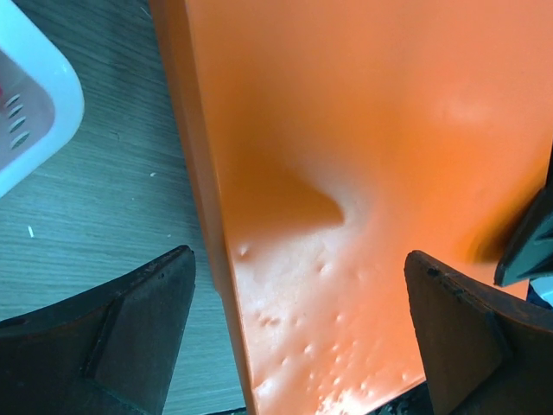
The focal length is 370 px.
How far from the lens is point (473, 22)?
145 mm

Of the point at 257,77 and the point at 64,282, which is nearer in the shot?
the point at 257,77

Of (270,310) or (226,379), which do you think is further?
(226,379)

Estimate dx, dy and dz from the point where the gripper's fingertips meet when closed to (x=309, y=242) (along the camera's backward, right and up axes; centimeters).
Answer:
(0.4, 0.4, 0.5)

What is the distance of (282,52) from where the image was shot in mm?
113

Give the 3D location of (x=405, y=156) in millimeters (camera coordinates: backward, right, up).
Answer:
(-152, 54, 21)

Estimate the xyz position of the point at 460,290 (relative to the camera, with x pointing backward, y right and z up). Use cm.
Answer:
(-9.4, 4.8, -2.2)

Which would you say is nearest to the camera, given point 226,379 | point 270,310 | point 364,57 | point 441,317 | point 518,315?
point 518,315

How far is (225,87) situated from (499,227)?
179 mm

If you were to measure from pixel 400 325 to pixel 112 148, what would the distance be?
7.18 inches

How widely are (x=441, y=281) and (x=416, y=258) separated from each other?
24mm

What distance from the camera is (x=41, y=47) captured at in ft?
0.36

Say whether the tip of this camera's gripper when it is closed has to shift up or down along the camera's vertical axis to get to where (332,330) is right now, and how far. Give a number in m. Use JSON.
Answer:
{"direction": "down", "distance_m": 0.037}

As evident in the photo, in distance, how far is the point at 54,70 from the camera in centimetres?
11.4

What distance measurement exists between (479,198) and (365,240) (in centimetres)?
7.6

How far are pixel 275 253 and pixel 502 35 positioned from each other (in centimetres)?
13.6

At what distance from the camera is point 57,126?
0.12 m

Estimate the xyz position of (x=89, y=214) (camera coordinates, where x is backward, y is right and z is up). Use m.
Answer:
(-0.222, -0.107, -0.004)

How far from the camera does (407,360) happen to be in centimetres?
20.4

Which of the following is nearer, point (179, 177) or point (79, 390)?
point (79, 390)

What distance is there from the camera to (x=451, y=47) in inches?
5.66

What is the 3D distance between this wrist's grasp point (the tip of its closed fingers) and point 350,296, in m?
0.04

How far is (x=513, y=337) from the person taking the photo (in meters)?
0.07

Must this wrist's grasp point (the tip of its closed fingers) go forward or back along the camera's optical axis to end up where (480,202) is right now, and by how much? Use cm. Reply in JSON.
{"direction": "forward", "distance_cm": 4.0}

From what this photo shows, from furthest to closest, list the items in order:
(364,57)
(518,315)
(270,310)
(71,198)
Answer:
(71,198)
(270,310)
(364,57)
(518,315)

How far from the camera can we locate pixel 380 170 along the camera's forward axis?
0.487 ft

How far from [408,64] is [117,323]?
0.13 meters
